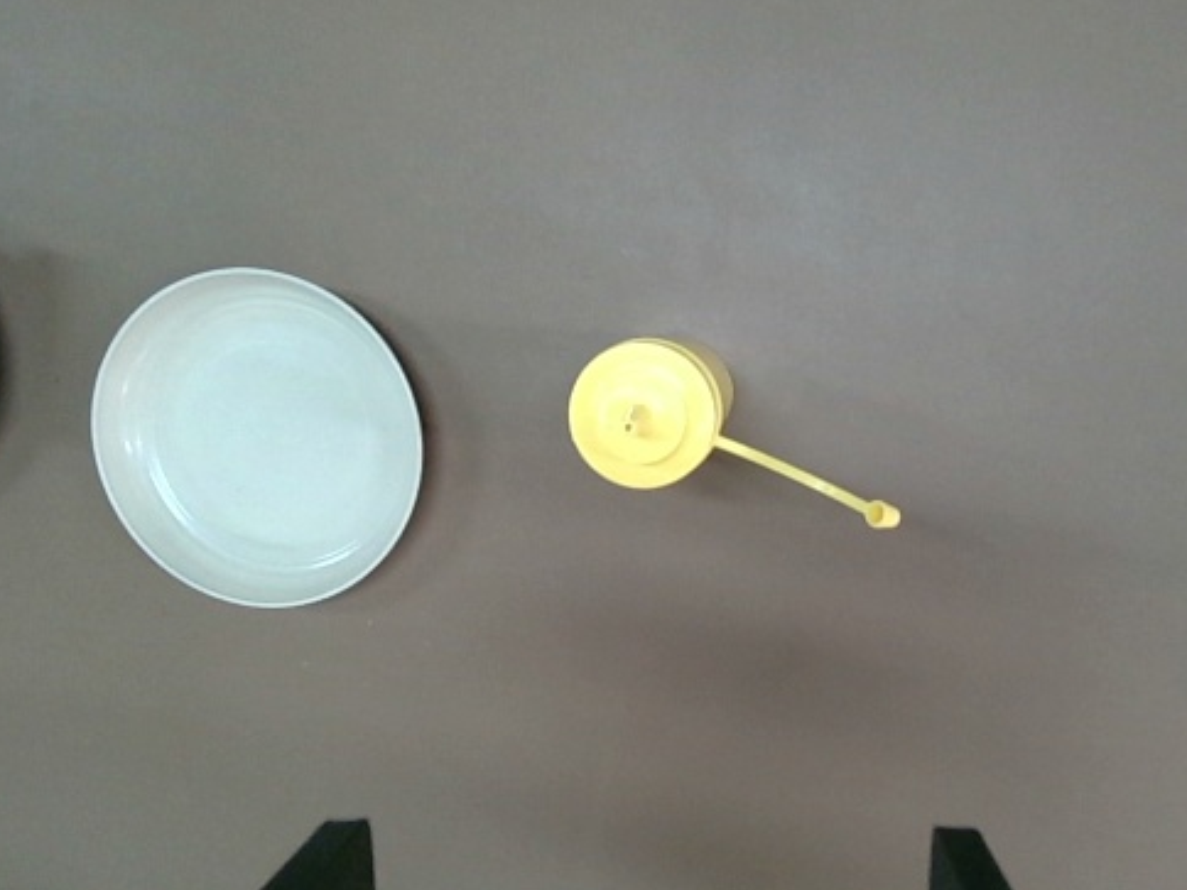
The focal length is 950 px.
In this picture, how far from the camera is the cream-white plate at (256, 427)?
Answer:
Maybe 0.57 metres.
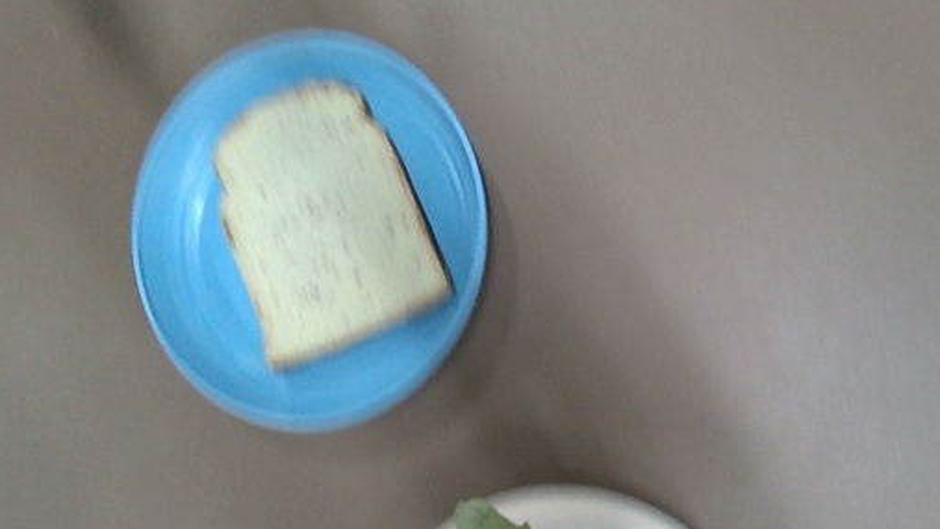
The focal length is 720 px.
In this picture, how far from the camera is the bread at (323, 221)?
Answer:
Maybe 0.36 metres.
